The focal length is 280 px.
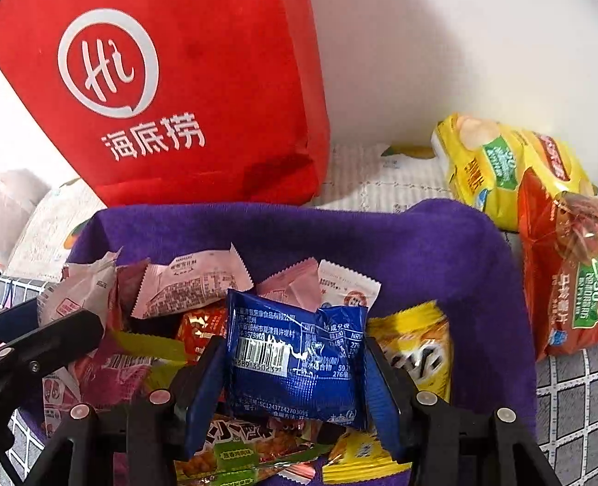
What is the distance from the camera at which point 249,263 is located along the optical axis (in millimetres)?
191

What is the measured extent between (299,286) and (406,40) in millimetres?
227

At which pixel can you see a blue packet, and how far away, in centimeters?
(297, 362), 9.6 centimeters

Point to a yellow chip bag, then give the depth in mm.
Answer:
(504, 163), 159 mm

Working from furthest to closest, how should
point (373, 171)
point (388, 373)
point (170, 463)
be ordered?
1. point (373, 171)
2. point (388, 373)
3. point (170, 463)

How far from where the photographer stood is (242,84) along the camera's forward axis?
0.133m

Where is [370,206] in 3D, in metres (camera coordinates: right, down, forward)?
(0.057, -0.030, 0.222)

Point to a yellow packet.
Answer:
(417, 348)

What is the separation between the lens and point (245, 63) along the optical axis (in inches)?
4.82

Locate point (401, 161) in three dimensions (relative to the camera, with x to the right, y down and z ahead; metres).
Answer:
(0.096, -0.078, 0.249)

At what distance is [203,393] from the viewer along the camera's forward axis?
0.247 ft

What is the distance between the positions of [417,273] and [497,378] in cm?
7.9

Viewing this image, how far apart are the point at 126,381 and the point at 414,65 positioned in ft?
1.027

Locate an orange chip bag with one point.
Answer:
[587,274]

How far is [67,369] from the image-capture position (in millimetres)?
86

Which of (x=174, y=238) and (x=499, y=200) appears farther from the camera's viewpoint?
(x=174, y=238)

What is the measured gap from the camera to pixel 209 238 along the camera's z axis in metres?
0.197

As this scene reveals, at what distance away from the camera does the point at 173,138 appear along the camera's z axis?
16.6 centimetres

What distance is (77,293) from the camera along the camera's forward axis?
0.349 ft

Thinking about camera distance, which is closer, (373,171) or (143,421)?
(143,421)

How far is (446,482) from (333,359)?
2.42 inches
